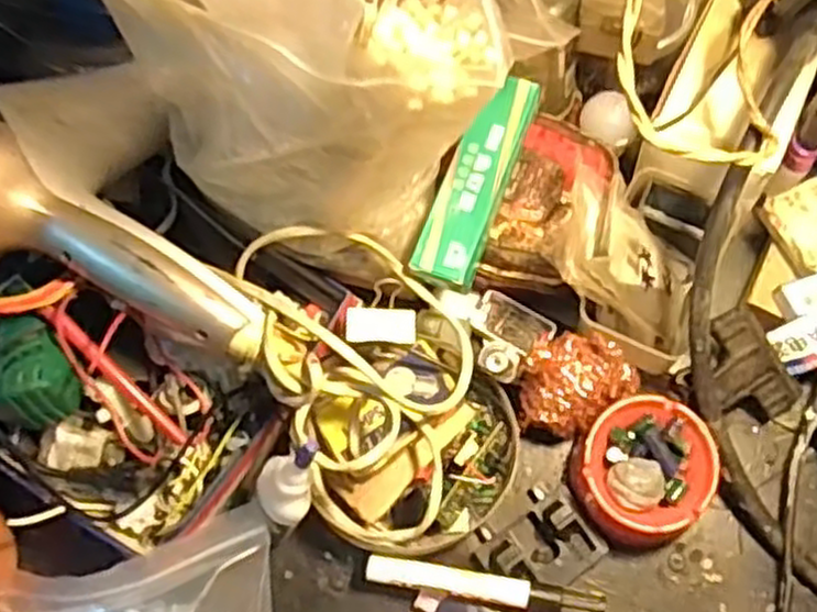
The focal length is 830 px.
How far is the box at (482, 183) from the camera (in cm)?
51.8
